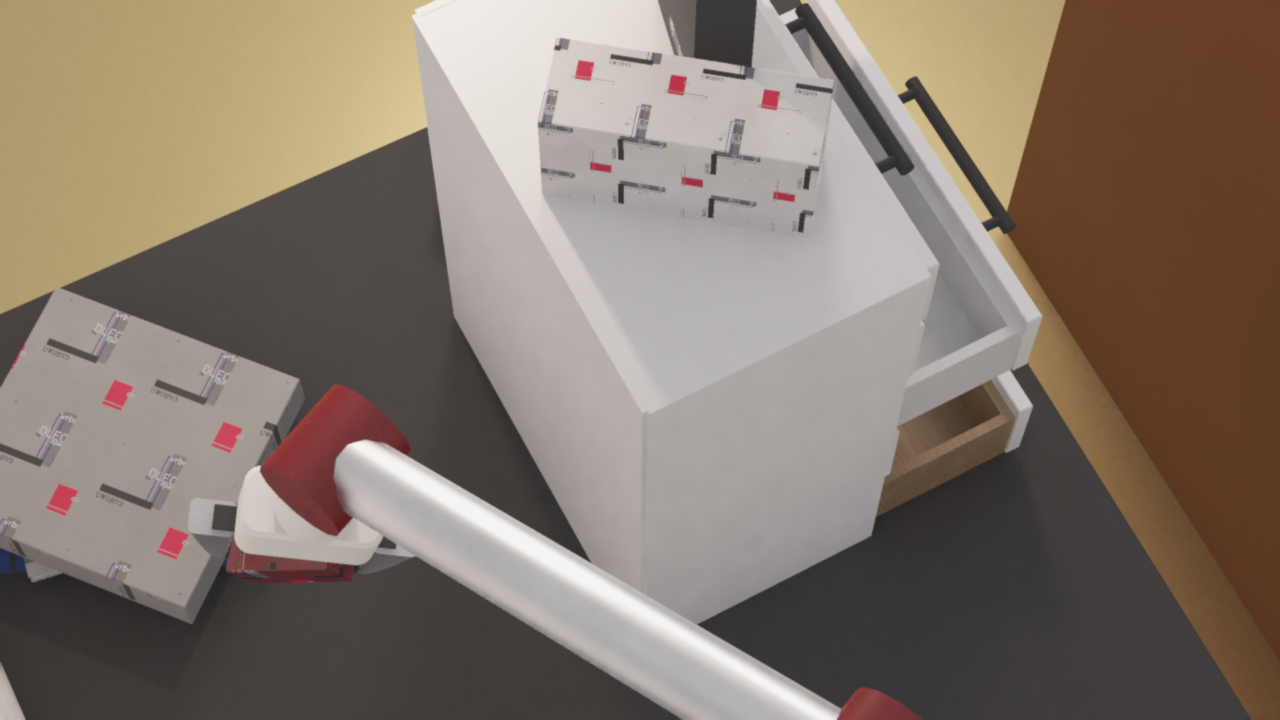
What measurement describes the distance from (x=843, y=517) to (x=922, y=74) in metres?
1.264

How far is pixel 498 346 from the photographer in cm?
199.9

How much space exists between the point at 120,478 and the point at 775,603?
505mm

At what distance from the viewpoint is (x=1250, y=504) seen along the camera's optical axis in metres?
2.740

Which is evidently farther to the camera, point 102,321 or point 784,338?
point 102,321

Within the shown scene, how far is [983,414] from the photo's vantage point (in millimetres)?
2064

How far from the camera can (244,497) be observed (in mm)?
1708

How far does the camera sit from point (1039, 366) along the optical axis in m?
2.994

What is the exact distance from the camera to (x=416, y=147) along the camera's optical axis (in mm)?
2201

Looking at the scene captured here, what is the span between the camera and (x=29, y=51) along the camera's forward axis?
3159mm

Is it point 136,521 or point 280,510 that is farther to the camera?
point 136,521

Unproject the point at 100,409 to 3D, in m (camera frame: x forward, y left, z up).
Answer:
(2.032, 0.411, -0.038)

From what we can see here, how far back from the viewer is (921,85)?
1.960m

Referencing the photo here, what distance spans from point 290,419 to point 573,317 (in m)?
0.452

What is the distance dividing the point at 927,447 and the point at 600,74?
59.5cm

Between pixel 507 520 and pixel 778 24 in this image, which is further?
pixel 778 24

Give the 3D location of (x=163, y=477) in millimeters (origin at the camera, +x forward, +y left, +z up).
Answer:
(2009, 359, -89)

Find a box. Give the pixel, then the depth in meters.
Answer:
(683, 136), 1.581 meters
